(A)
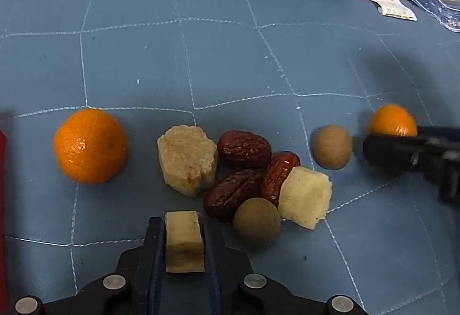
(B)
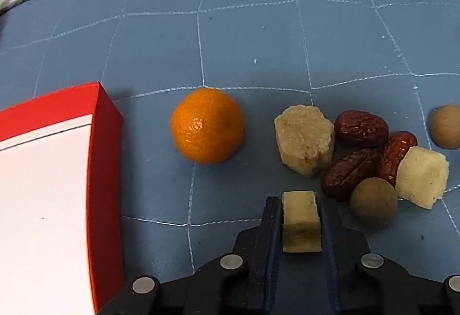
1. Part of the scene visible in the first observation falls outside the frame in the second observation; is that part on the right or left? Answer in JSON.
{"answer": "right"}
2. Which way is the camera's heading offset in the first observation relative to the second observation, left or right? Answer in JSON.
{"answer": "right"}
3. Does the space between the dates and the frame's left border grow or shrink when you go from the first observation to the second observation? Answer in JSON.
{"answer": "grow"}
